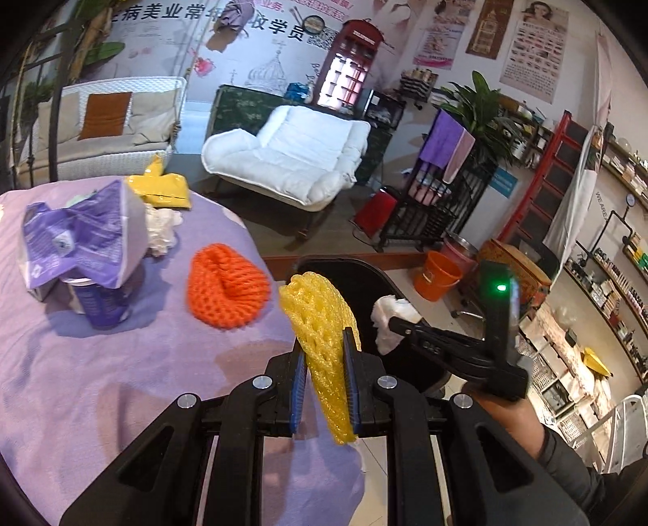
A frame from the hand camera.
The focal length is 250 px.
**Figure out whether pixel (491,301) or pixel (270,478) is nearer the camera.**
From the camera's viewpoint, the closer of pixel (270,478) and pixel (491,301) is pixel (270,478).

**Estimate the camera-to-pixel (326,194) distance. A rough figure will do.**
In camera coordinates, pixel (326,194) has a depth of 109 cm.

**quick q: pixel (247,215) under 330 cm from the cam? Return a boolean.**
true

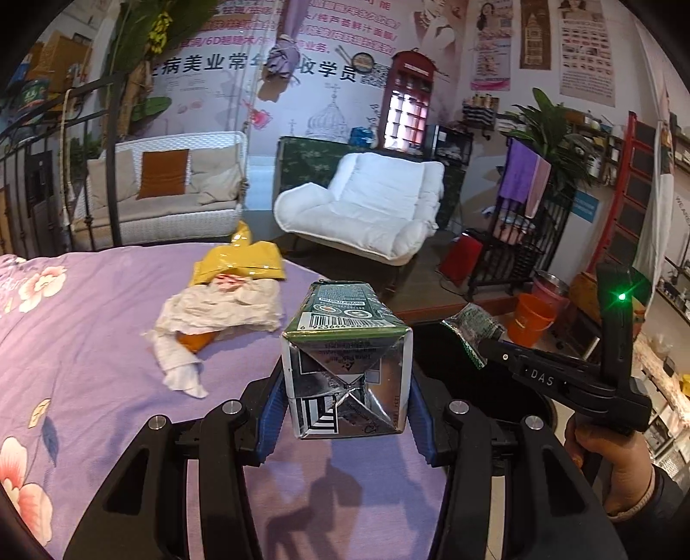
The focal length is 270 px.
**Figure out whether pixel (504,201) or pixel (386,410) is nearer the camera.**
From the camera's viewpoint, the closer of pixel (386,410) and pixel (504,201) is pixel (386,410).

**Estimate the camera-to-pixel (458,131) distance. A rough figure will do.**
In camera coordinates, pixel (458,131) has a depth of 234 cm.

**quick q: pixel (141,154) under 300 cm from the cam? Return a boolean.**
true

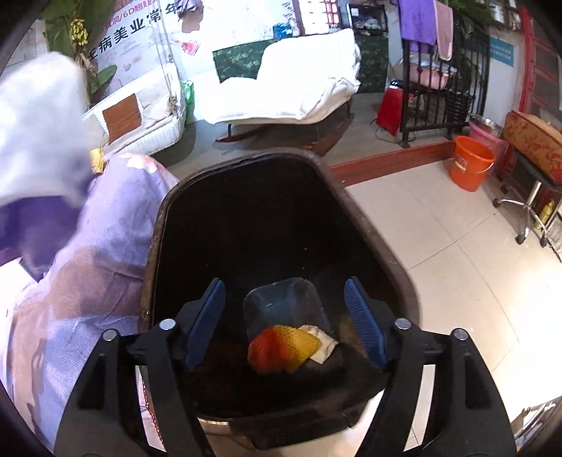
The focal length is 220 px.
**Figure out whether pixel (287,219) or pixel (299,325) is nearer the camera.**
From the camera's viewpoint, the closer of pixel (299,325) and pixel (287,219) is pixel (287,219).

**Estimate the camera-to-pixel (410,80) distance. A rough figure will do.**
In camera coordinates, pixel (410,80) has a depth of 84 cm.

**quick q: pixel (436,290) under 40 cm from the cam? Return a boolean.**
false

